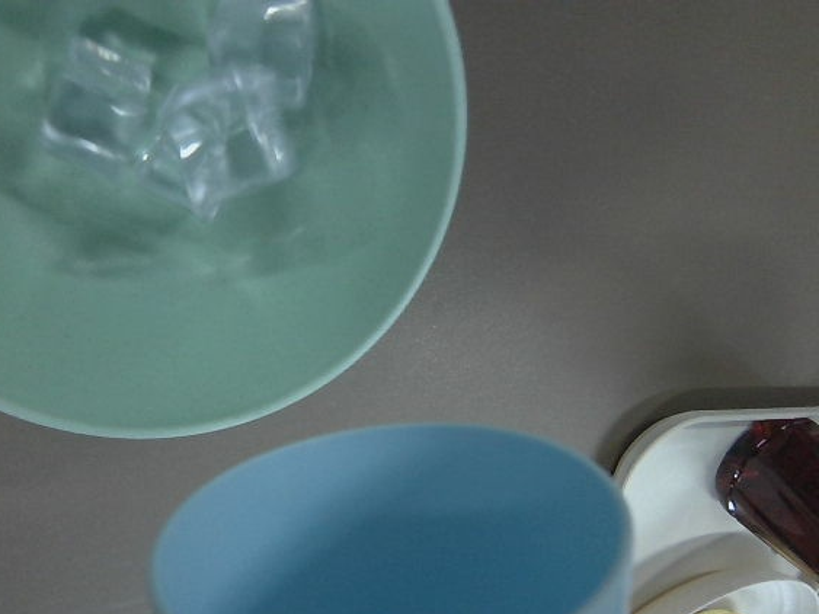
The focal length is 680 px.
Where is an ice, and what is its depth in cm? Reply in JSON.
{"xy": [252, 32], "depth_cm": 19.5}
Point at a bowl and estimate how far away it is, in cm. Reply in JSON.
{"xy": [70, 298], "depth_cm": 20.3}
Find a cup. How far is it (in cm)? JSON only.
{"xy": [287, 573], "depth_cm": 16.4}
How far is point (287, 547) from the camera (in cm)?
16.8
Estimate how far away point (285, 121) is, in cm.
21.0
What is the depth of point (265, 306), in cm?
21.8
